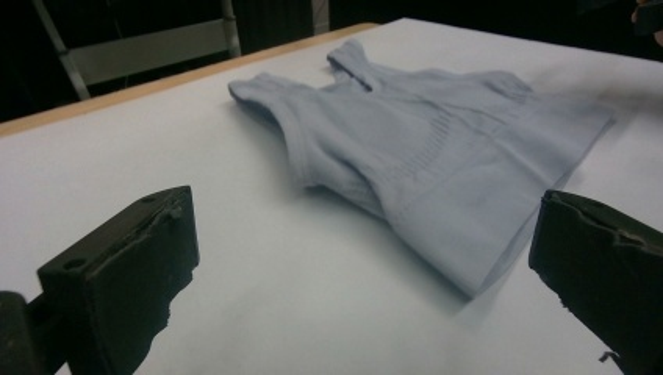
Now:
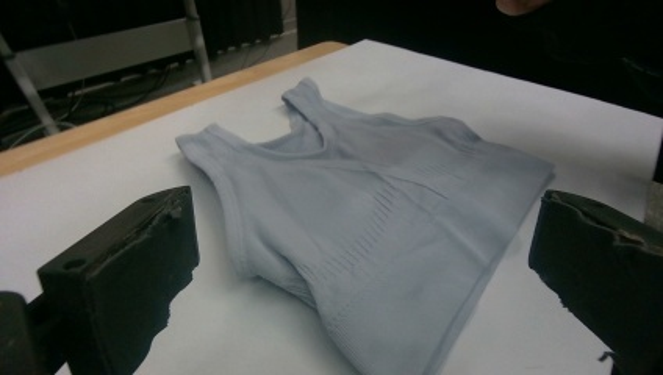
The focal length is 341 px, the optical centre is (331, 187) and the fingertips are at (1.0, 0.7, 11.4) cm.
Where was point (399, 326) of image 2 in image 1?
[466, 225]
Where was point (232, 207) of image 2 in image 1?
[290, 123]
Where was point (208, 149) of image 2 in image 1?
[261, 88]
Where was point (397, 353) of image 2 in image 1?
[466, 246]
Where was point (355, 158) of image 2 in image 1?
[408, 93]
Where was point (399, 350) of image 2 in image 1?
[468, 244]
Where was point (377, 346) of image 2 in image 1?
[444, 238]
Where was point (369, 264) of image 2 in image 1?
[431, 174]
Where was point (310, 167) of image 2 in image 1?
[364, 97]
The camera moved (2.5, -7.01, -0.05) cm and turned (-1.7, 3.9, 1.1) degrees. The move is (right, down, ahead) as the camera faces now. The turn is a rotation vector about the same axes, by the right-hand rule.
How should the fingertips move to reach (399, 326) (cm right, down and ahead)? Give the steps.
Same point in image 1: (466, 225)
Lens distortion: small
With the camera's turn undone = (466, 225) rotated by (1.7, -3.9, -1.1) degrees = (440, 212)
Parallax in y = 212 - 326 = -114 px
Pixels from centre = 212 - 187 = 25 px
Depth = (focal length * move down - pixels from centre * move ahead) / parallax = (341 * (-7.01) - 25 * (-0.05)) / (-114) = (-2390.41 - (-1.25)) / (-114) = -2389.16 / (-114) = 21.0 cm
Right of the camera = (x - centre x) * depth / focal length = (399 - 331) * 21.0 / 341 = 4.2 cm
Down from the camera = (y - centre y) * depth / focal length = (326 - 187) * 21.0 / 341 = 8.6 cm
From the fingertips = (right, down, depth) - fingertips = (4.2, 8.6, 21.0) - (1.0, 0.7, 11.4) = (3.2, 7.9, 9.6) cm
Would closing now pinch that exact spot? no
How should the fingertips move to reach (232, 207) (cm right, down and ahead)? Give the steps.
Same point in image 1: (290, 123)
Lens distortion: small
With the camera's turn undone = (290, 123) rotated by (1.7, -3.9, -1.1) degrees = (265, 113)
Parallax in y = 113 - 207 = -94 px
Pixels from centre = 113 - 187 = -74 px
Depth = (focal length * move down - pixels from centre * move ahead) / parallax = (341 * (-7.01) - (-74) * (-0.05)) / (-94) = (-2390.41 - 3.7) / (-94) = -2394.11 / (-94) = 25.5 cm
Right of the camera = (x - centre x) * depth / focal length = (232 - 331) * 25.5 / 341 = -7.4 cm
Down from the camera = (y - centre y) * depth / focal length = (207 - 187) * 25.5 / 341 = 1.5 cm
From the fingertips = (right, down, depth) - fingertips = (-7.4, 1.5, 25.5) - (1.0, 0.7, 11.4) = (-8.4, 0.8, 14.1) cm
Would closing now pinch that exact spot? no
